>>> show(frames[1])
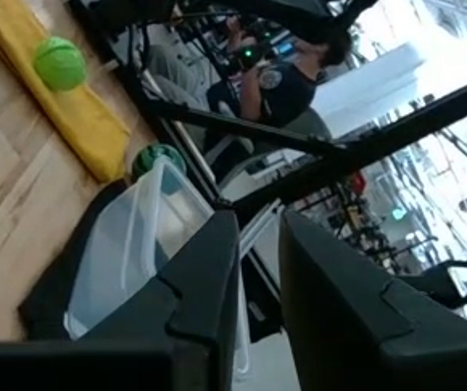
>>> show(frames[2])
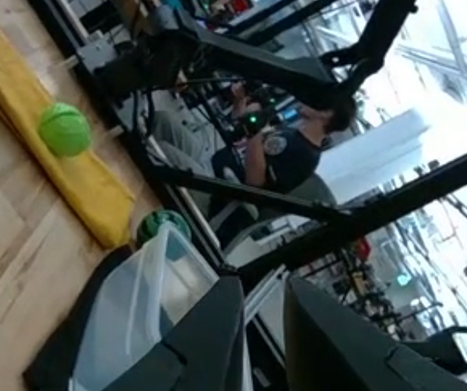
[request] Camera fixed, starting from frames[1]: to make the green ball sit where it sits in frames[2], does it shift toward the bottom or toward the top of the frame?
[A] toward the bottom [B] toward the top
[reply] A
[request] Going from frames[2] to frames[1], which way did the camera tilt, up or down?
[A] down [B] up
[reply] A
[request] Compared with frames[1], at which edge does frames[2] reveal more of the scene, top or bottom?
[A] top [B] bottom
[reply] A
